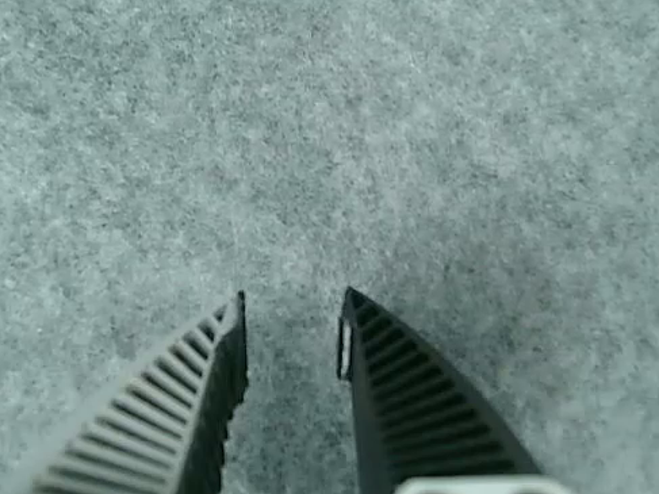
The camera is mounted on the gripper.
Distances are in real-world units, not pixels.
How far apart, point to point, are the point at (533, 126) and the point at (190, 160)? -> 96 millimetres
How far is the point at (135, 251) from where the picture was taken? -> 159 millimetres
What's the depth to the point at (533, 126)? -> 176 millimetres
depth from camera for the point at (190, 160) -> 161 millimetres
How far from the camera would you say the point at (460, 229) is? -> 172 millimetres
